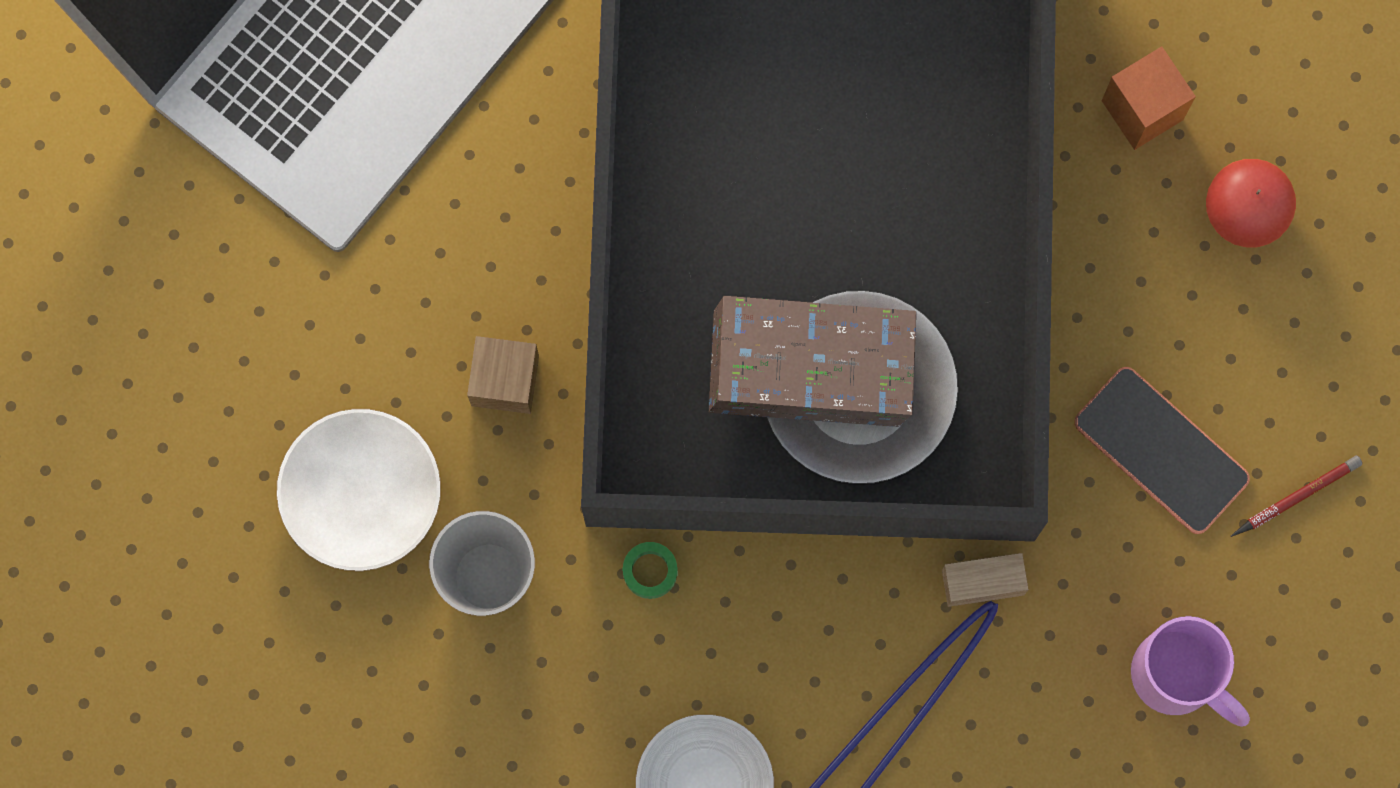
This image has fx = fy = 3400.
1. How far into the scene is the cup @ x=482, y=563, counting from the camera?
Its depth is about 302 cm.
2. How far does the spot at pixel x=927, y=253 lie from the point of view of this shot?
307 cm.
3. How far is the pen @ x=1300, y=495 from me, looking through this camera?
I'd say 302 cm.
